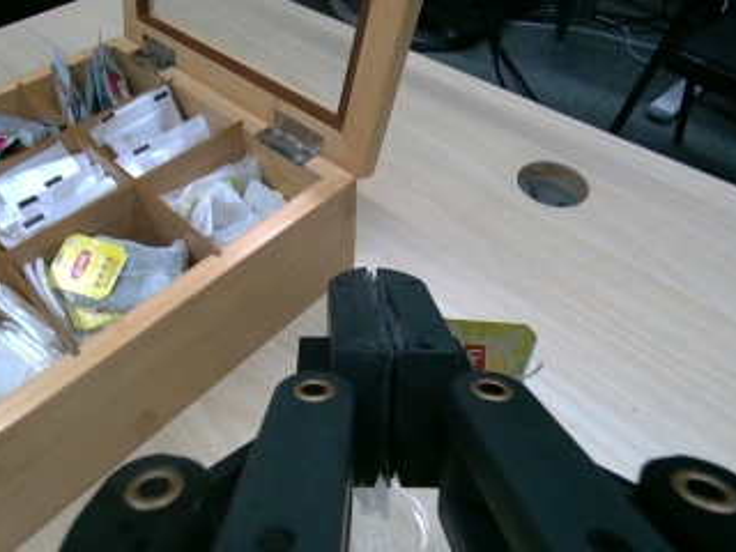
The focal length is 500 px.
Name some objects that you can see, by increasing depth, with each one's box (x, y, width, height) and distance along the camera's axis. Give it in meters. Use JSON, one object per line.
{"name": "yellow tea bag", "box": [51, 235, 75, 64], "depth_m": 0.235}
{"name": "white tea bag", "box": [189, 182, 64, 55], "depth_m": 0.248}
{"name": "white paper packet", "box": [90, 83, 94, 71], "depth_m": 0.301}

